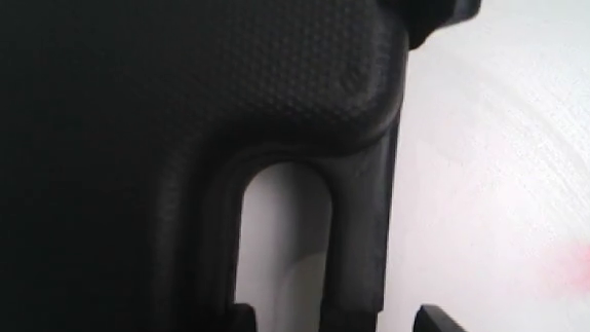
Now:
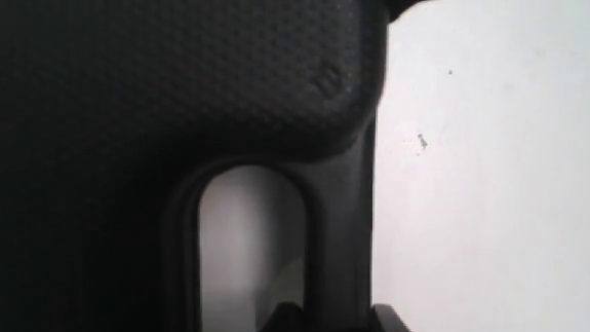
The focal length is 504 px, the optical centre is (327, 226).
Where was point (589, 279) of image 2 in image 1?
out of view
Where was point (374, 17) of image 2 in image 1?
moved
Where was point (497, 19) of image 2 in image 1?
out of view
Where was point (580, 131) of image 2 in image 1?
out of view
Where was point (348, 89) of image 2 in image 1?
moved
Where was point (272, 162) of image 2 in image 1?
moved
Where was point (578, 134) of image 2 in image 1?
out of view
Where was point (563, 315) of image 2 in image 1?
out of view
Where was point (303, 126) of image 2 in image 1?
moved
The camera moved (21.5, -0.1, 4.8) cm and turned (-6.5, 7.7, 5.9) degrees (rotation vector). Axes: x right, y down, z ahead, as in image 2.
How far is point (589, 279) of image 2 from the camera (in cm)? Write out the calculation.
In image 1: out of view, so can't triangulate
Estimated depth ≈ 15.4 cm
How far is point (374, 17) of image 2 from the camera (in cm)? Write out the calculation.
In image 1: it moved, so can't triangulate
Estimated depth ≈ 9.0 cm
